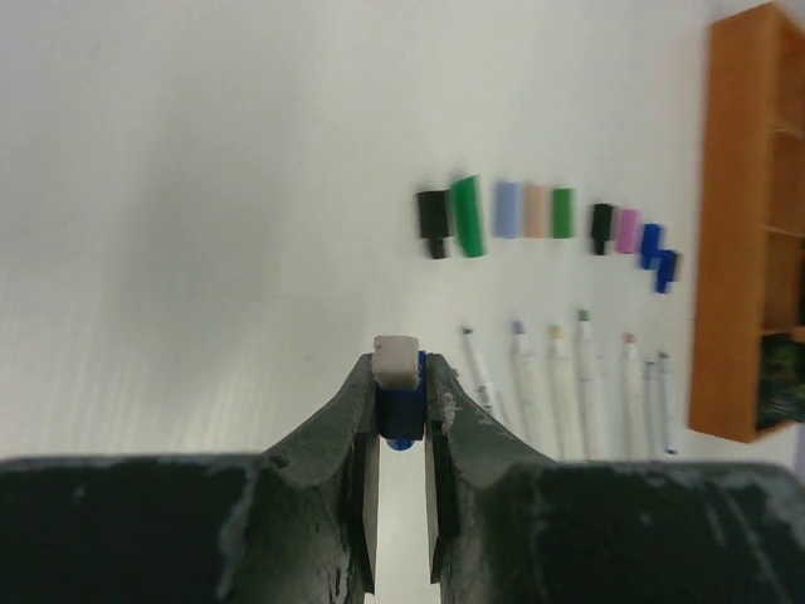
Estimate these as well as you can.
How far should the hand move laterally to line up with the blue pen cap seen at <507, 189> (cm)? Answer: right: 5.7
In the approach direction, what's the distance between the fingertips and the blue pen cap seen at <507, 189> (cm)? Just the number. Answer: 13.9
